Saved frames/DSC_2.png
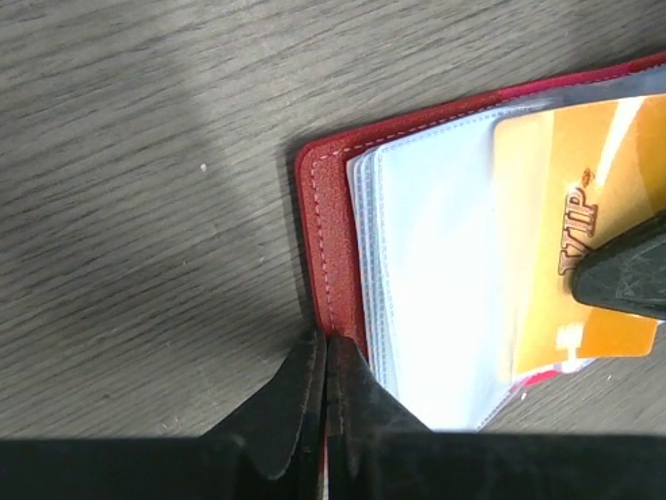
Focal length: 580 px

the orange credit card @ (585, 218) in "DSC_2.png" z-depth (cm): 16.7
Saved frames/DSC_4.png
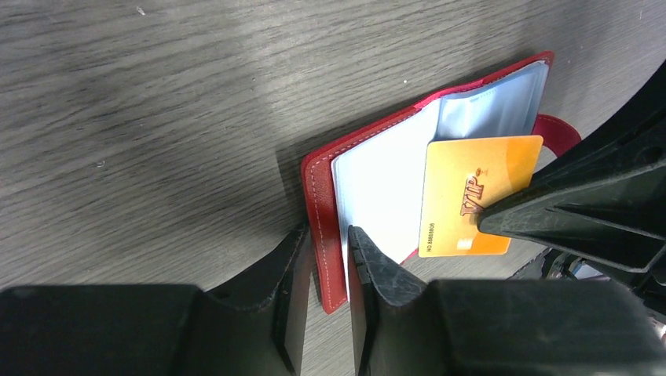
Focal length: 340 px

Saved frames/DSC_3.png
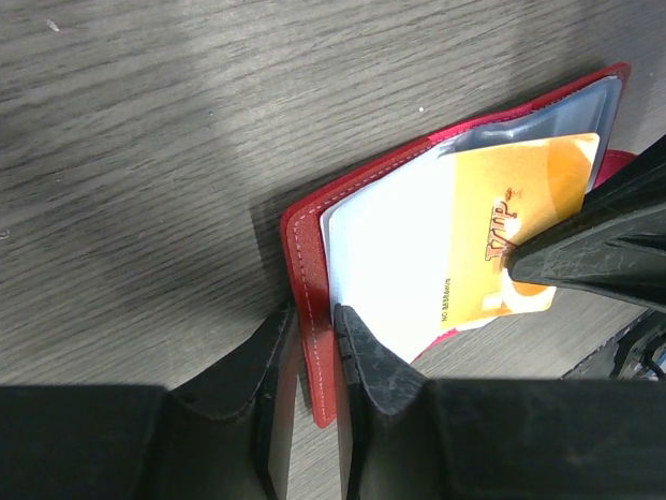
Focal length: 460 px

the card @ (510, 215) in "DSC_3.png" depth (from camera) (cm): 17.1
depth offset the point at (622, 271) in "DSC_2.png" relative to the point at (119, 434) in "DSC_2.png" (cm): 2.9
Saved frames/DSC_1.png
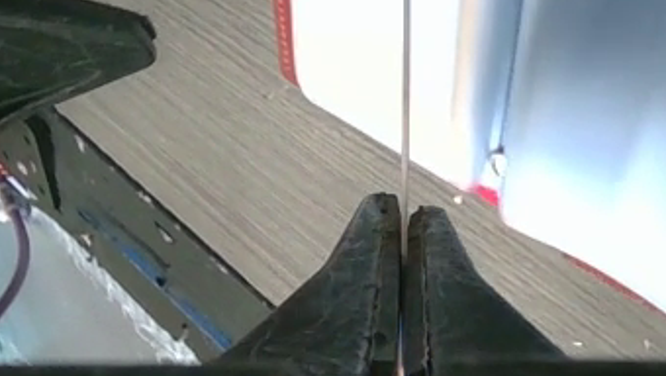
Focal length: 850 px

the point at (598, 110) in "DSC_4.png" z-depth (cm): 27.1
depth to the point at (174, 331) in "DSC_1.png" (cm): 46.6
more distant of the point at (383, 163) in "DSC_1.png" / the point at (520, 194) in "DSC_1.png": point at (383, 163) in "DSC_1.png"
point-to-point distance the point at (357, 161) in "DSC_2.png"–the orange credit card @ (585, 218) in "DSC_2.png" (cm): 7.6
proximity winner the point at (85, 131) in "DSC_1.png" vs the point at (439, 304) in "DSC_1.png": point at (439, 304) in "DSC_1.png"
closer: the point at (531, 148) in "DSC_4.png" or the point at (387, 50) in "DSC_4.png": point at (387, 50) in "DSC_4.png"
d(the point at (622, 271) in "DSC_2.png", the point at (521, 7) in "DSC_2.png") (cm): 7.7
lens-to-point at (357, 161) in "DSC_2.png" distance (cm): 13.2
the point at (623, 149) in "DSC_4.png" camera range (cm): 14.9
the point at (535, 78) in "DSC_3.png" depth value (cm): 16.4
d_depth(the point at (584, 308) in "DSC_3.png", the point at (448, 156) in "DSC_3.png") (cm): 15.5
